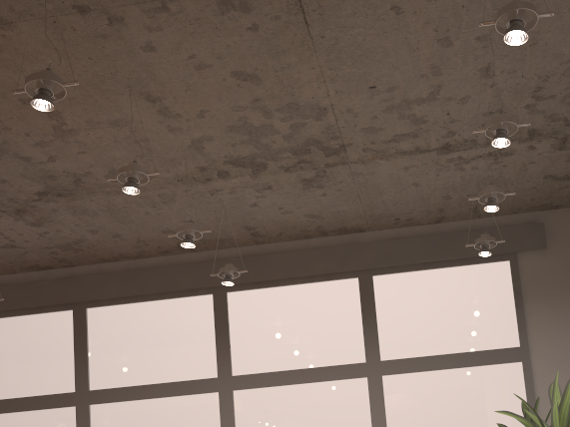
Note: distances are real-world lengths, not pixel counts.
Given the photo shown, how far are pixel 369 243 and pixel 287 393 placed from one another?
116cm

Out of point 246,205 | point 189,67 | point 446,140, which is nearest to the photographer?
point 189,67

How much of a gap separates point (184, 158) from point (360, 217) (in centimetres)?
153

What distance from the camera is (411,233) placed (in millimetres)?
6026

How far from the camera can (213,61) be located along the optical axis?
12.4ft

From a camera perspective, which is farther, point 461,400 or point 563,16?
point 461,400

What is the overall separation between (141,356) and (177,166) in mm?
1854

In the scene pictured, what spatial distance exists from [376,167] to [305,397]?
173cm

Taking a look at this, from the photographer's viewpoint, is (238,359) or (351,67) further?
(238,359)

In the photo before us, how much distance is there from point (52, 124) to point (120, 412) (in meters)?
2.50

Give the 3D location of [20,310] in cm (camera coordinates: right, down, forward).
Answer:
(-189, 70, 636)

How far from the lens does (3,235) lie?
18.6ft

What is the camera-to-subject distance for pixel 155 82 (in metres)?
3.91

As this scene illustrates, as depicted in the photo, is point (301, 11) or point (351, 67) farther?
point (351, 67)

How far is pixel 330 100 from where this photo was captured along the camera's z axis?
13.7 feet

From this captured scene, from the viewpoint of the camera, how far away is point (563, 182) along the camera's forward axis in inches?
213

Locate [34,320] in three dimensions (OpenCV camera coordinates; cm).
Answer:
(-178, 77, 633)

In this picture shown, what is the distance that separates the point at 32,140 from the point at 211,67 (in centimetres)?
109

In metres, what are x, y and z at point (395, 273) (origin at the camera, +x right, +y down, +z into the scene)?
(0.75, 0.41, 5.95)

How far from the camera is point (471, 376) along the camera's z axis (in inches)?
222

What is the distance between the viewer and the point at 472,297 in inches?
229

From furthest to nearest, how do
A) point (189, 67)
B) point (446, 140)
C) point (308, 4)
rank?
point (446, 140) → point (189, 67) → point (308, 4)

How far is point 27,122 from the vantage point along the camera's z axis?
4191 millimetres
